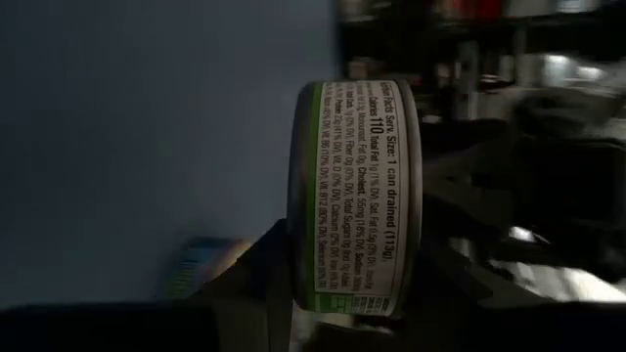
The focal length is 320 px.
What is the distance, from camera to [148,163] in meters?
0.186

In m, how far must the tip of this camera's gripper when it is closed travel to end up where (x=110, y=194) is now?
0.131

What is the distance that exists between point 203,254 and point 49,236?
0.085 m

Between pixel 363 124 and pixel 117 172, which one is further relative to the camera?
pixel 117 172

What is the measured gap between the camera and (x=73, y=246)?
0.490ft

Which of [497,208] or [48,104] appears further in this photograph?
[497,208]

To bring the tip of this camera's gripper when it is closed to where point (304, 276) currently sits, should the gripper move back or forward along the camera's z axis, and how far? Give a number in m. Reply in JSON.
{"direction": "back", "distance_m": 0.026}

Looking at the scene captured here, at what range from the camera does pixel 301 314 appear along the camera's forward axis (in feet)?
1.121

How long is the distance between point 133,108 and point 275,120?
0.166 meters

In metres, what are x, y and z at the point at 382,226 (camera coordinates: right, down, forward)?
(0.017, 0.012, 0.078)

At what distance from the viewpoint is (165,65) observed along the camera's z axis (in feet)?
0.635

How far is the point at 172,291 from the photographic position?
20.0cm

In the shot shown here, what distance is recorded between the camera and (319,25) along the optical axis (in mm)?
422

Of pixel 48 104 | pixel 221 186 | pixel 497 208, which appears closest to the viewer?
pixel 48 104

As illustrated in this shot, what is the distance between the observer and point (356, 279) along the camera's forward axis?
0.273ft

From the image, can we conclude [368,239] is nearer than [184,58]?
Yes

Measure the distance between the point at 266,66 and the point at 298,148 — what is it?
24.7cm

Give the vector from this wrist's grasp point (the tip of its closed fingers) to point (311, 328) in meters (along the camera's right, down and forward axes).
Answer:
(-0.014, 0.155, 0.258)

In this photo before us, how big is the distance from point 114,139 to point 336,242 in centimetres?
14.5

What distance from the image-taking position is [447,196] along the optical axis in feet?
0.469

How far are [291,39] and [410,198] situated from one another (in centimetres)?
32.0

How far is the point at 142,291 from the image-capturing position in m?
0.187

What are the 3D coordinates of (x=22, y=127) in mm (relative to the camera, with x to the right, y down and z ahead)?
(-120, -21, 129)

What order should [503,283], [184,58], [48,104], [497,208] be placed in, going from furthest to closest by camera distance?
[184,58], [497,208], [48,104], [503,283]

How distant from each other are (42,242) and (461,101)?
9.17 inches

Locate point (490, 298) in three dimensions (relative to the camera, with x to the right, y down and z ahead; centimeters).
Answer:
(3.2, 2.2, 5.7)

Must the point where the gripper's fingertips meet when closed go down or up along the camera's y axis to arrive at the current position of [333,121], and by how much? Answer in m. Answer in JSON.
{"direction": "up", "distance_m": 0.034}
